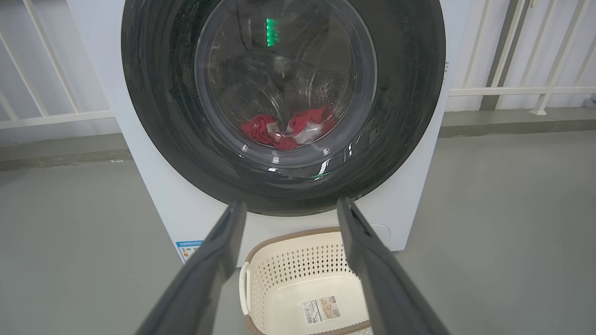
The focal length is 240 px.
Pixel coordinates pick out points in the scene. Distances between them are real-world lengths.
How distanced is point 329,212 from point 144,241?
0.564 metres

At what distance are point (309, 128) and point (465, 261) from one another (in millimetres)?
516

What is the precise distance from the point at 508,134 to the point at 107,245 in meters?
1.795

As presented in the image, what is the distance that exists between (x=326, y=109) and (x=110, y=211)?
832 millimetres

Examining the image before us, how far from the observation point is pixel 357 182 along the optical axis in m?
0.418

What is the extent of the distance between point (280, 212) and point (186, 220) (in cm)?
20.5

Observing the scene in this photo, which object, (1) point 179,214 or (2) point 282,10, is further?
(1) point 179,214

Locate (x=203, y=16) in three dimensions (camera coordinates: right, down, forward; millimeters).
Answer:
(-130, -209, 313)

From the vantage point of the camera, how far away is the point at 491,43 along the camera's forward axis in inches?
44.65

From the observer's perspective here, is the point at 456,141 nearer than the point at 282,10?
No

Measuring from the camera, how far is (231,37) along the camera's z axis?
36.1 cm

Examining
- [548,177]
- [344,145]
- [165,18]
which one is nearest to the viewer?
[165,18]

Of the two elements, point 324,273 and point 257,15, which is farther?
point 324,273

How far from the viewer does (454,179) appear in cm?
88.1

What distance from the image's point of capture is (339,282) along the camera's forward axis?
0.553 metres

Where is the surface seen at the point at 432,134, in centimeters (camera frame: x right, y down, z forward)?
(25.2, -6.1, 43.5)

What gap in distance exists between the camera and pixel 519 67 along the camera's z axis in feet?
3.746

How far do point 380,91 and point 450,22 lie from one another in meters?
0.143

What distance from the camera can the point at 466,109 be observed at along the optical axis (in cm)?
135.2

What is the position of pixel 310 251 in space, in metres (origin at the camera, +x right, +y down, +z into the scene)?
(0.028, 0.196, 0.544)

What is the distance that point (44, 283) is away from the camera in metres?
0.566

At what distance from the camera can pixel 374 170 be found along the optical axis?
1.344 feet

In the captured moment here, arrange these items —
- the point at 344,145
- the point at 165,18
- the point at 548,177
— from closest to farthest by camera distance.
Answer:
the point at 165,18 → the point at 344,145 → the point at 548,177
